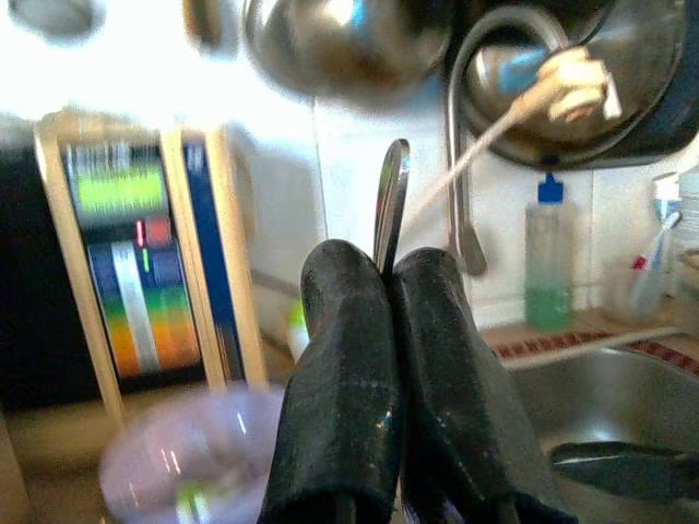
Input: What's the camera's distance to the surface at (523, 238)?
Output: 23.9 inches
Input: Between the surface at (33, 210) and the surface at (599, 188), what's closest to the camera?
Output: The surface at (33, 210)
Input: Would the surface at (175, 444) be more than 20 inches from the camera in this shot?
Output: No
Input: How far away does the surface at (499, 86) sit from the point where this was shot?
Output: 19.5 inches
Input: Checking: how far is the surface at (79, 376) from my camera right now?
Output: 13.9 inches
